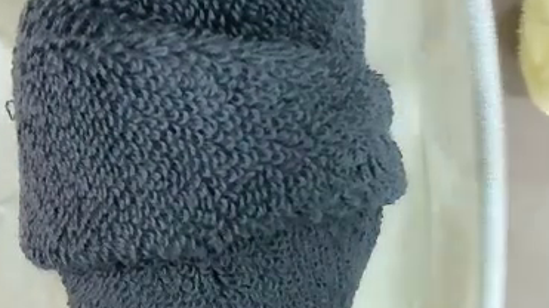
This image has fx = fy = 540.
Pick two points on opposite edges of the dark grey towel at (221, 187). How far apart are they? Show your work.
True size ~ 6.4 cm
Opposite edges: (20, 200), (404, 176)
Apparent size = sqrt((404 - 20)**2 + (200 - 176)**2) = 385 px
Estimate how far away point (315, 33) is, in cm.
7.9
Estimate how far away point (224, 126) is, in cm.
7.5
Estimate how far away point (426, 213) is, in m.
0.28
